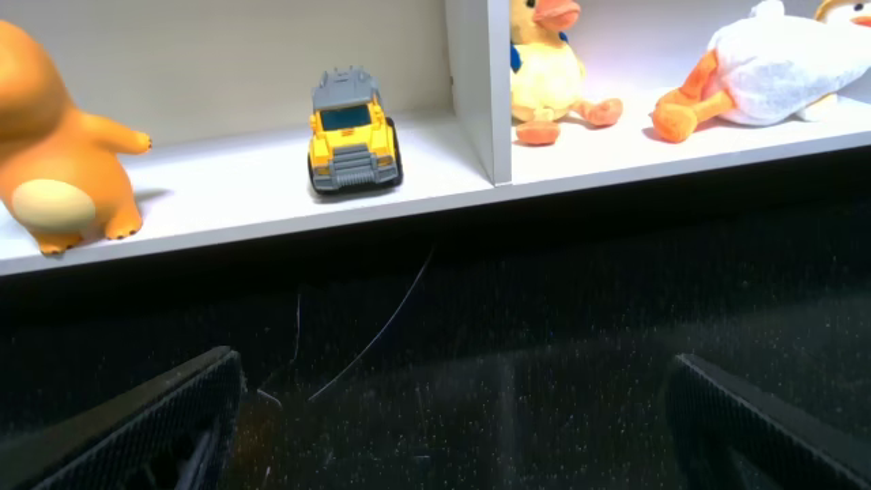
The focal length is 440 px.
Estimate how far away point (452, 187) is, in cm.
30.5
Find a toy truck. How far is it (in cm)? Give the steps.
Position in the image: (355, 158)
Edge pixels: (343, 72), (357, 185)
Apparent span = sqrt((357 - 343)^2 + (185 - 72)^2) = 114 px
Actual span ≈ 7.8 cm
Distance from the camera = focal length * actual span / apparent span = 440 * 7.8 / 114 = 30.1 cm
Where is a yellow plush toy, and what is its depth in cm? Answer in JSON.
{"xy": [549, 72], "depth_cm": 34.9}
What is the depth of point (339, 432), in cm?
26.3
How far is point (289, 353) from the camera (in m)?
0.321
